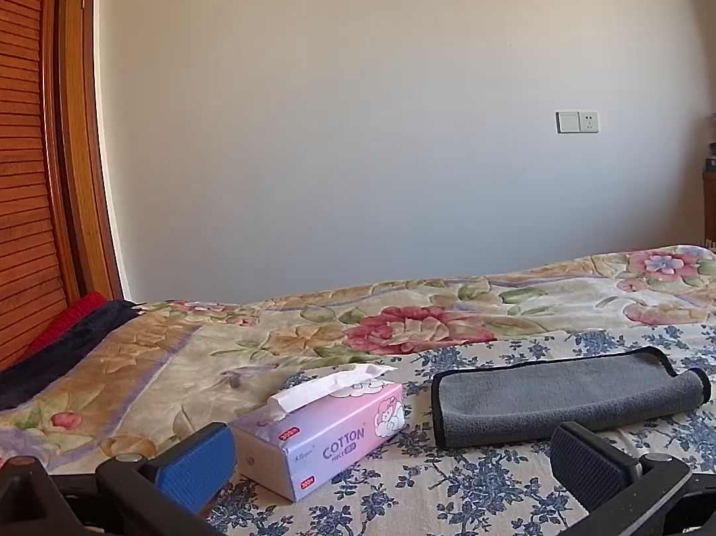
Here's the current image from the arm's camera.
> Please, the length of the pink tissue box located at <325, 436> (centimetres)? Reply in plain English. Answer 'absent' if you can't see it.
Measured along its longest side, the pink tissue box located at <325, 436> is about 17.1 centimeters.
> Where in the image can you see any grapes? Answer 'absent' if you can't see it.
absent
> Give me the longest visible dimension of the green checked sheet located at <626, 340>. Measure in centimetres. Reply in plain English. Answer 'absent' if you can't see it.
absent
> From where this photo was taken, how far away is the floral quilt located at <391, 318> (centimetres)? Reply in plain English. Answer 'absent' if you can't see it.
The estimated depth of the floral quilt located at <391, 318> from the camera is 95.9 centimeters.
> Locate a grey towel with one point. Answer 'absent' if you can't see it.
<562, 393>
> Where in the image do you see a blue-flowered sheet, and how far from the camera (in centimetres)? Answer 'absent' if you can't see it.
<456, 488>, 39.2 centimeters
